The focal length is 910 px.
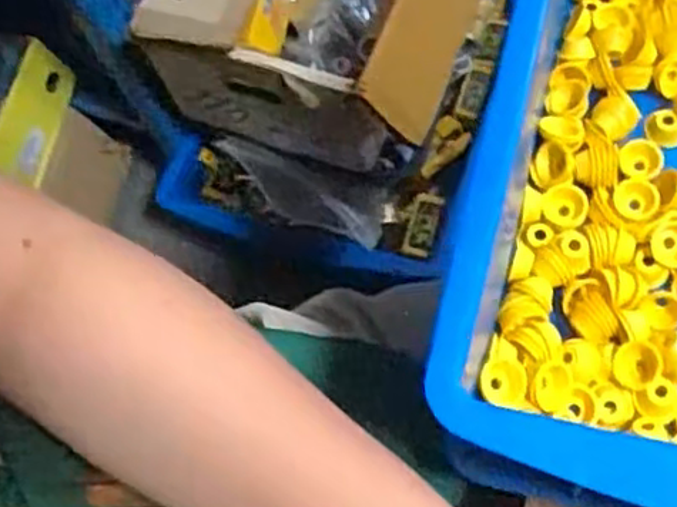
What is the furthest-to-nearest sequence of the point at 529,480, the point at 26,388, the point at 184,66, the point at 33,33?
the point at 33,33 → the point at 184,66 → the point at 529,480 → the point at 26,388

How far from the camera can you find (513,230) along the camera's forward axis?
0.476 m

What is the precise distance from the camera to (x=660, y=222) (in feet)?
1.541

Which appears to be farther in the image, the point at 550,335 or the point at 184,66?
the point at 184,66

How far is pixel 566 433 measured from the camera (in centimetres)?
34.0

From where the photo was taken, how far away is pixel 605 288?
45.8cm

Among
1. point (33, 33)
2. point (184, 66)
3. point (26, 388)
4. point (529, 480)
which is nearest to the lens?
point (26, 388)

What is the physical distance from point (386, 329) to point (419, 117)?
0.365 meters

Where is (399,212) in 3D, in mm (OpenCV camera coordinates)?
(72, -47, 1050)

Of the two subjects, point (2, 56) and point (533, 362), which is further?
point (2, 56)

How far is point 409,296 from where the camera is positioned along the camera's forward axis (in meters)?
0.549

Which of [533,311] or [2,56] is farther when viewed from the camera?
[2,56]

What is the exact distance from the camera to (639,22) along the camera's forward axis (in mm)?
522

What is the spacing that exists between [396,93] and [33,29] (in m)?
0.396

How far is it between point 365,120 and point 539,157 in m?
0.374

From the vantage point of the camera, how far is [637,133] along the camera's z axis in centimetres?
49.8

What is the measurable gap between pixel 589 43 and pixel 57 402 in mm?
353

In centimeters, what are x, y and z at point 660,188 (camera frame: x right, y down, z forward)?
(17.7, -3.5, 48.0)

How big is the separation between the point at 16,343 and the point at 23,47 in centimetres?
76.3

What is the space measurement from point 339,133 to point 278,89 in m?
0.076

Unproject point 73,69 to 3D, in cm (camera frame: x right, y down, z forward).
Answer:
(-29.0, -20.5, 103.8)

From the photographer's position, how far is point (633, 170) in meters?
0.490

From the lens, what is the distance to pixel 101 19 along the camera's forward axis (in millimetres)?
884
